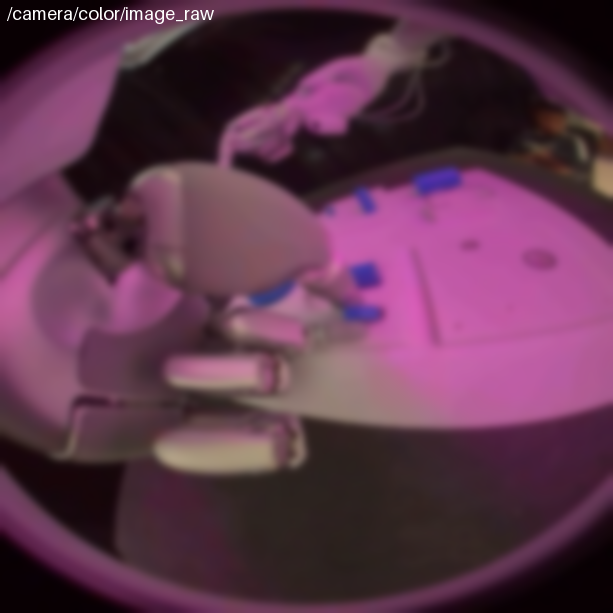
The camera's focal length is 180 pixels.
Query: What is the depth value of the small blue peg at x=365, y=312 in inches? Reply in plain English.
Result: The depth is 4.9 inches.
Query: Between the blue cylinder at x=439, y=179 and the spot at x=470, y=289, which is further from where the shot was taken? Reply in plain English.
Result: The blue cylinder at x=439, y=179 lies farther out.
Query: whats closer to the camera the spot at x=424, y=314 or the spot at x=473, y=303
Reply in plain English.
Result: Should be the spot at x=473, y=303.
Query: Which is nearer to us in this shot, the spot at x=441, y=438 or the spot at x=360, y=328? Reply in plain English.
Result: The nearer one is the spot at x=441, y=438.
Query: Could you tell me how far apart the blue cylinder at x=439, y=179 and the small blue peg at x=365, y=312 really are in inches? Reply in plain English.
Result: ~9.4 inches
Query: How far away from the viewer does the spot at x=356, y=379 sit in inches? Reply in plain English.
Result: I'd say 4.6 inches.
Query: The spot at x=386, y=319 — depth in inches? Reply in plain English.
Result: The camera is 4.9 inches from the spot at x=386, y=319.
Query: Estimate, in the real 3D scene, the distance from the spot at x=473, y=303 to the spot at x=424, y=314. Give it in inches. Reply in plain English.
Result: Best guess: 1.2 inches.
